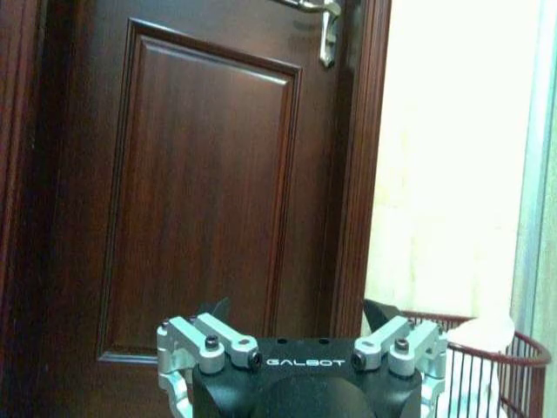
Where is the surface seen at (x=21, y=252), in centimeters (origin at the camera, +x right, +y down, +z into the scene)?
(-51.2, 5.1, 56.9)

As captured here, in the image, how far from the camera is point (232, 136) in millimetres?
736

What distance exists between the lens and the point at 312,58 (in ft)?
2.548

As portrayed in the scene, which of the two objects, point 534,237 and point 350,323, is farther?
point 534,237

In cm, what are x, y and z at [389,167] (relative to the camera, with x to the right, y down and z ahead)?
(27.5, -9.3, 71.4)

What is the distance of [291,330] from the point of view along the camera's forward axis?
769 mm

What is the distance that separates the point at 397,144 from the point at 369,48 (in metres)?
0.191

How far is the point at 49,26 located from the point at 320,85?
61.5 cm

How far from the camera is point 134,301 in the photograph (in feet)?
2.265

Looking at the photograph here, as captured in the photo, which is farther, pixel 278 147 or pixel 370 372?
pixel 278 147

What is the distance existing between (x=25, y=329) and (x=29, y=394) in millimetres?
118

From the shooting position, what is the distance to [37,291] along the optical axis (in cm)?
62.2

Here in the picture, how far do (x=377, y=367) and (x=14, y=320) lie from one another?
0.724 metres

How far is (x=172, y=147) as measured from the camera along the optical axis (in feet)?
2.316

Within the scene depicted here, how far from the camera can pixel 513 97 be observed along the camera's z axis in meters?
0.789

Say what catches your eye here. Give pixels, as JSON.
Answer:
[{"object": "hamper", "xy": [513, 370]}]

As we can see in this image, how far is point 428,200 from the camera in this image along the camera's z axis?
2.409ft

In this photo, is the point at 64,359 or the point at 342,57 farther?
the point at 342,57
